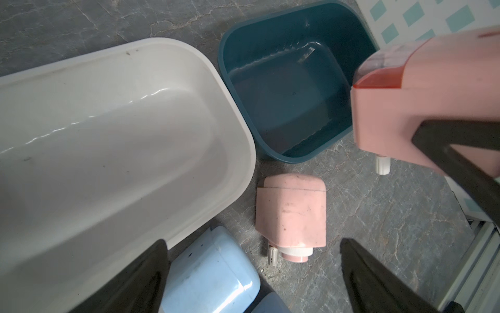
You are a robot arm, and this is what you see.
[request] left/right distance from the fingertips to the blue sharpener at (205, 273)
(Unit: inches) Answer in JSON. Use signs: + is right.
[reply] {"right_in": -1.4}
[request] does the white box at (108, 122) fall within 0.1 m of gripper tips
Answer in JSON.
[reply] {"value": false}
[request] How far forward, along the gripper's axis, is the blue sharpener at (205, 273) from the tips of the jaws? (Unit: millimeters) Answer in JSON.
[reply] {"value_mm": 16}
